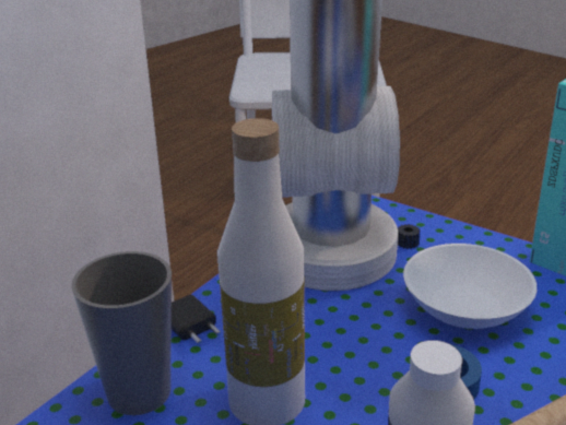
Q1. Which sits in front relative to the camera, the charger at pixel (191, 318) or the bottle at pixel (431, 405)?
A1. The bottle.

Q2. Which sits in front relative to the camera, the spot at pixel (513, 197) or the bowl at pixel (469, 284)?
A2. The bowl at pixel (469, 284).

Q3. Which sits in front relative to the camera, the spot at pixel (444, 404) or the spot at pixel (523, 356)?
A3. The spot at pixel (444, 404).

